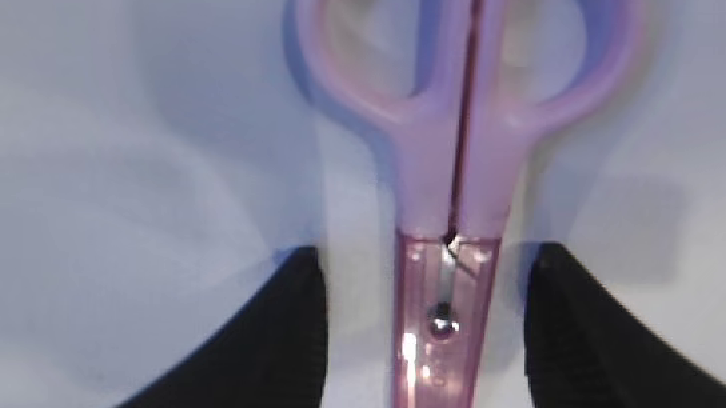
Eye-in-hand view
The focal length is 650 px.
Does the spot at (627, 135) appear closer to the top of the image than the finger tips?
Yes.
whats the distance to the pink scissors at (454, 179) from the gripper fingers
About 2.0 centimeters.
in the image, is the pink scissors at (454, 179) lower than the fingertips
No.
